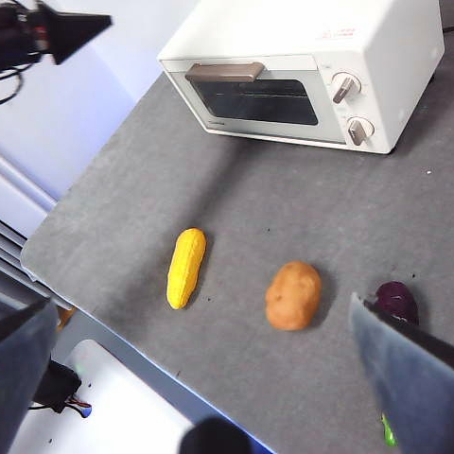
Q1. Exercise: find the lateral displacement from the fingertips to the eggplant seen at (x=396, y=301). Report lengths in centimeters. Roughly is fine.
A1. It's 20 centimeters right.

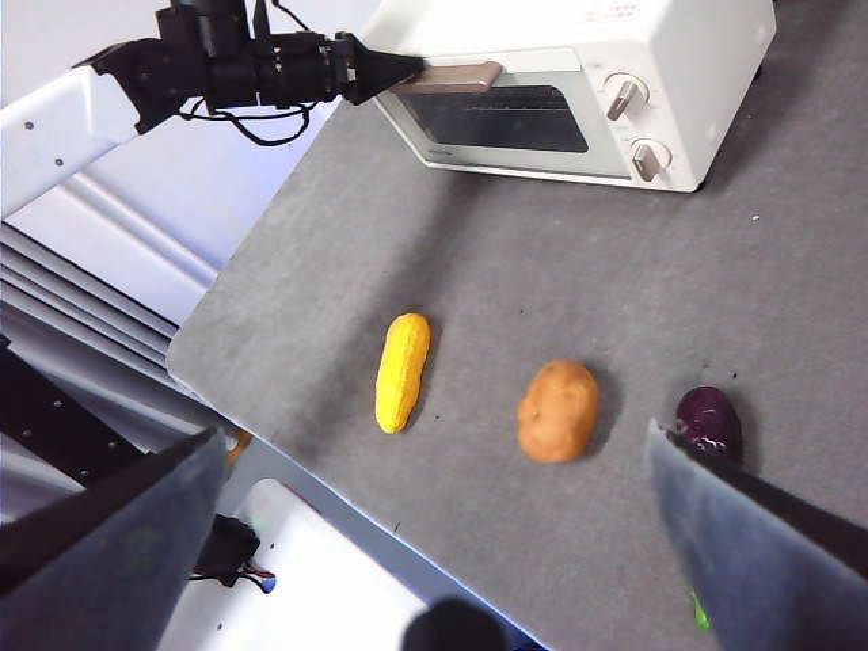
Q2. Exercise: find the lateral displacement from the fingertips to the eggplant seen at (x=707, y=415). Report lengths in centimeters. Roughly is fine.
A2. It's 19 centimeters right.

